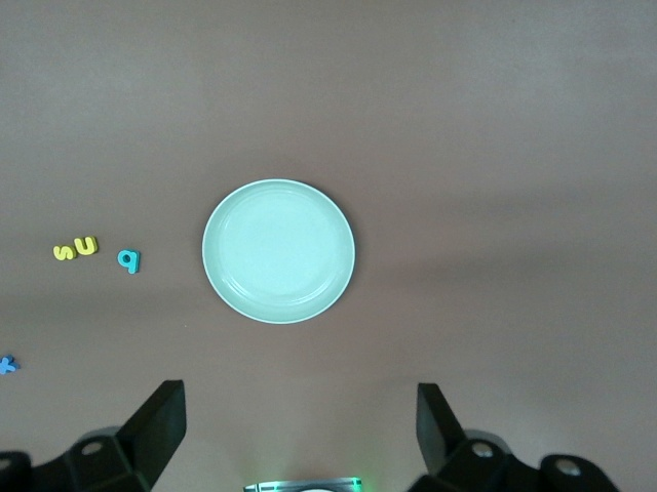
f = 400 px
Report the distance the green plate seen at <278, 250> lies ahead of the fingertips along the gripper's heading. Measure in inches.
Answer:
15in.
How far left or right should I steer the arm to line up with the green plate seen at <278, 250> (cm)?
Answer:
Left: 6cm.
